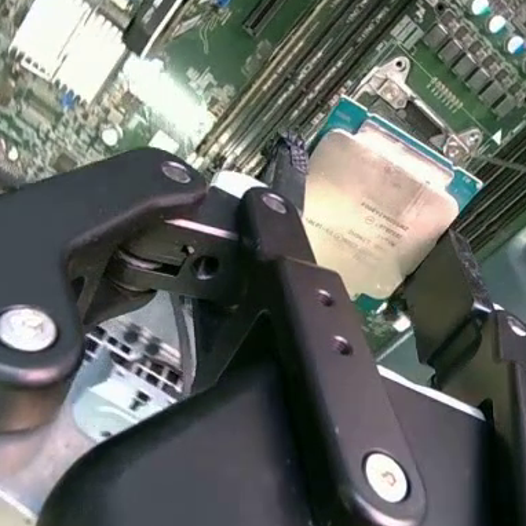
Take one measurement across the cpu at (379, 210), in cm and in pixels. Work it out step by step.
Actual size ≈ 4.4 cm
Endpoints: (309, 153), (429, 251)
Size in pixels = sqrt((429 - 309)^2 + (251 - 153)^2) = 155 px
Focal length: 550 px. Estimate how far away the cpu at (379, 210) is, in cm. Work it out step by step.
Depth = focal length * actual size / size in pixels = 550 * 4.4 / 155 = 15.6 cm
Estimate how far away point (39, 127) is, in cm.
29.3
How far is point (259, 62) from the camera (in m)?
0.275
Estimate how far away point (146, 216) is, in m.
0.096
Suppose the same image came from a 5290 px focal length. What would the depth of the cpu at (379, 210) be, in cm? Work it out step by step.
Depth = focal length * actual size / size in pixels = 5290 * 4.4 / 155 = 150.2 cm
